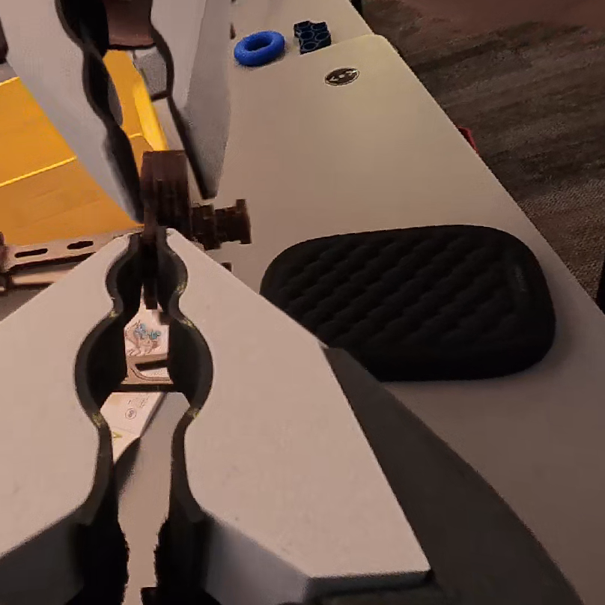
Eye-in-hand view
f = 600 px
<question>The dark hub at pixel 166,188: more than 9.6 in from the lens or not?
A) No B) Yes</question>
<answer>A</answer>
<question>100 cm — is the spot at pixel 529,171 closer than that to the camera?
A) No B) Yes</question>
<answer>A</answer>
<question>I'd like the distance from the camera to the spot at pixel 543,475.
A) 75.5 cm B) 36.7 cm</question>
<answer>B</answer>
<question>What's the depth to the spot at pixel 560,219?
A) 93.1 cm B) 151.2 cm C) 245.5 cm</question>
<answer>B</answer>
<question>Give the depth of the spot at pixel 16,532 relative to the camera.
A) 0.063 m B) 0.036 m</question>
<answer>A</answer>
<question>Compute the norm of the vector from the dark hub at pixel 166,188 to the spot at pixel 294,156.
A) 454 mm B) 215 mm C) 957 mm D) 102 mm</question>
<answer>A</answer>
